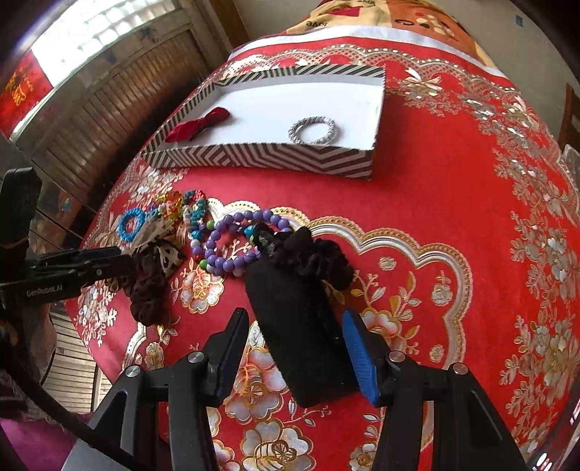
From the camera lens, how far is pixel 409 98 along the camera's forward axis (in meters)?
0.23

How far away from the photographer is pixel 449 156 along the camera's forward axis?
0.18m

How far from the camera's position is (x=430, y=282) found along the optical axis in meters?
0.14

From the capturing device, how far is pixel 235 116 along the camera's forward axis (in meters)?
0.29

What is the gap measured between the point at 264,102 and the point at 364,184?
23.1 cm

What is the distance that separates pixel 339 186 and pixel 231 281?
125 millimetres

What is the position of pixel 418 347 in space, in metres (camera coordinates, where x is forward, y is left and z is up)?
(0.124, -0.085, -0.061)

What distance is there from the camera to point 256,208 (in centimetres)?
20.1

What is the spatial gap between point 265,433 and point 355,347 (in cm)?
10.3

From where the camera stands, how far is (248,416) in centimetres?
13.1

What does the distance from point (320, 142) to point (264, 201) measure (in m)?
0.09

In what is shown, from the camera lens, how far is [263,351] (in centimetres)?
14.9

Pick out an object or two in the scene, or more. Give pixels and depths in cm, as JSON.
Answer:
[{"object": "black rectangular hair clip", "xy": [297, 326], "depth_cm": 12.2}, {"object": "red-clothed table", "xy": [435, 217], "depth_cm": 15.6}]

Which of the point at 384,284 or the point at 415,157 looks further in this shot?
the point at 415,157

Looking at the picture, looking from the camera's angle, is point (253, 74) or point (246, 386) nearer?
point (246, 386)

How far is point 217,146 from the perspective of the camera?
0.659ft

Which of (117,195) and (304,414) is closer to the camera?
(304,414)

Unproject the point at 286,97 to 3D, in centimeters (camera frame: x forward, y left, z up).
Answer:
(28.1, 0.8, 24.7)
